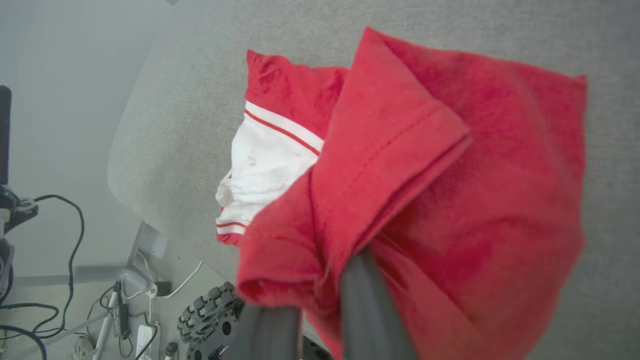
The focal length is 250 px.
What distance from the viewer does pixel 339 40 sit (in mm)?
235

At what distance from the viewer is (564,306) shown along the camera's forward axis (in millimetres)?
122

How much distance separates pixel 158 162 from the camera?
0.368m

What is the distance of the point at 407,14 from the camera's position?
0.676 ft

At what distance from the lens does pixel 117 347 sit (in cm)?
88.2

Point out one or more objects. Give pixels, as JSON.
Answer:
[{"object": "garment", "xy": [450, 165]}]

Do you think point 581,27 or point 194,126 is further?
point 194,126

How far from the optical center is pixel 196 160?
314 mm

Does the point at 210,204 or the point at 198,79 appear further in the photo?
the point at 198,79

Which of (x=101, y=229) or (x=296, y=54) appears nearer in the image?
(x=296, y=54)

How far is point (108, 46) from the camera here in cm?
73.1

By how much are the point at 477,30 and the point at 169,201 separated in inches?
15.41

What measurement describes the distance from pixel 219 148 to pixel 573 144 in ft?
1.005

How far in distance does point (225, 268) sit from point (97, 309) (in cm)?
117.4

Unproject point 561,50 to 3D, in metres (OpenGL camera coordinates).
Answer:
(0.151, 0.078, -0.143)

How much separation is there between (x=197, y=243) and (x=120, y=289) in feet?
3.095

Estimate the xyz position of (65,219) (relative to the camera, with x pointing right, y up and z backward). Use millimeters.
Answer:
(-765, -132, -699)

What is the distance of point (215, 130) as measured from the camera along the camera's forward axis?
301 mm
